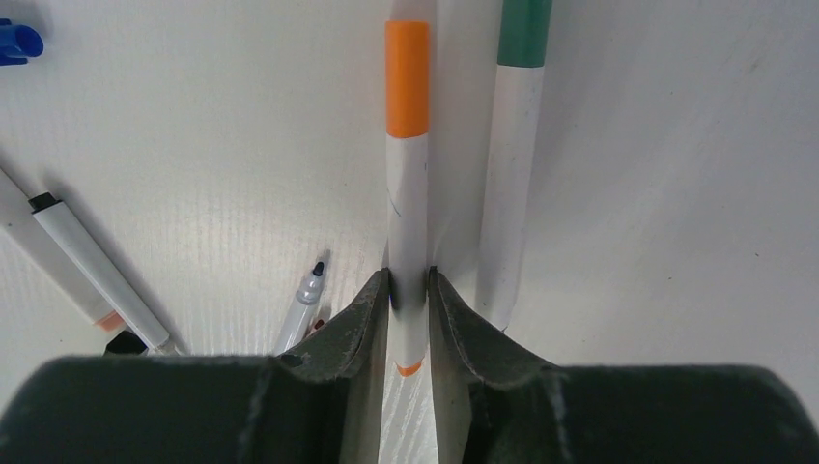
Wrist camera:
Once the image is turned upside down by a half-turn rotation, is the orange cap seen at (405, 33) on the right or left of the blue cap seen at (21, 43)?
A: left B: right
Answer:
A
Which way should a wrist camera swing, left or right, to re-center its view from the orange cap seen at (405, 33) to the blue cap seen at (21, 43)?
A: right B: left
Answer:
B
